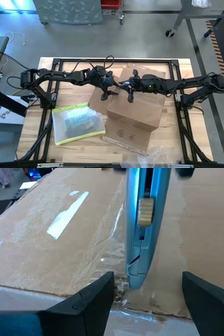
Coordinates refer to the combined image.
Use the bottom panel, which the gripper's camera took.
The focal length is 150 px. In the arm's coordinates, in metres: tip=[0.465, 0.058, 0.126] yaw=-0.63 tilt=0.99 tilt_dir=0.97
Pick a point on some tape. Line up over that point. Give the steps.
Tape: pixel (119, 269)
Where the gripper would land: (148, 279)
Gap right in the image ≈ -0.022 m
Gap up in the image ≈ 0.014 m
Image right, in the arm's axes = (cos(yaw), sin(yaw)) = (cos(-0.63), sin(-0.63)) = (0.808, -0.589)
Image up, in the arm's axes = (-sin(yaw), cos(yaw)) = (0.589, 0.808)
Move = gap right × image right + gap up × image up = -0.022 × (0.808, -0.589) + 0.014 × (0.589, 0.808) = (-0.010, 0.024) m
Goal = tip + move = (0.465, 0.058) + (-0.010, 0.024) = (0.455, 0.082) m
Distance to move = √((-0.010)² + 0.024²) = 0.026 m
Lined up before the move (within 0.02 m)? 0.026 ≥ 0.02, so no
